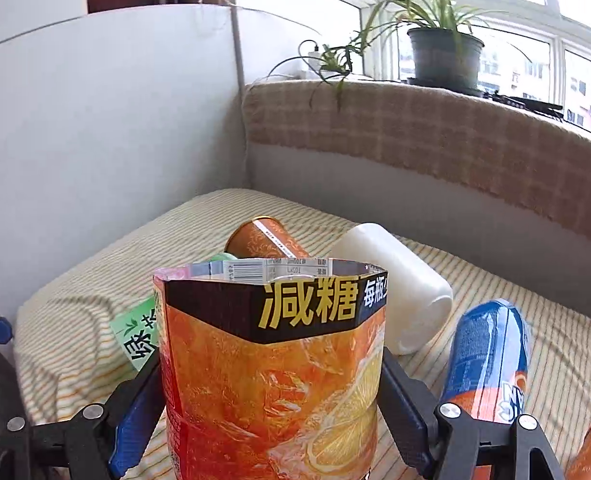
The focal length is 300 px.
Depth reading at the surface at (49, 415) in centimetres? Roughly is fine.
~15 cm

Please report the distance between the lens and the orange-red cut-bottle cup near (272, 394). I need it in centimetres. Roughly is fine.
~6 cm

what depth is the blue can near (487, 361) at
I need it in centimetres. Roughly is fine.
~13 cm

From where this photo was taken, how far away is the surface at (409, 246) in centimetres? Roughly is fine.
~34 cm

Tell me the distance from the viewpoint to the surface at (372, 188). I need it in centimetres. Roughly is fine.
~47 cm

